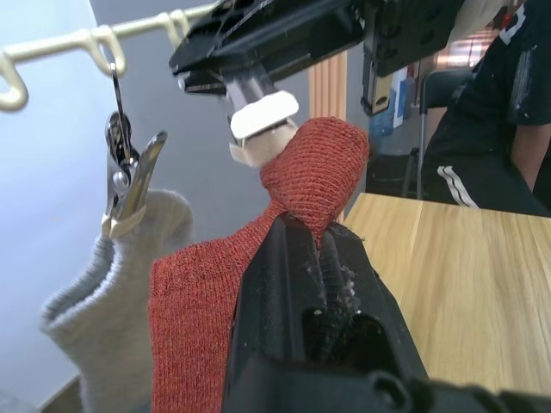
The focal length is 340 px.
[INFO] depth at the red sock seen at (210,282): 3.9 inches
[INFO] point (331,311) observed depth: 2.6 inches
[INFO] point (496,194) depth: 33.8 inches
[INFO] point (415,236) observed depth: 17.2 inches
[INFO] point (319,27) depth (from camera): 4.6 inches
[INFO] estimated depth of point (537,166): 32.4 inches
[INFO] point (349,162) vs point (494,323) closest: Point (349,162)
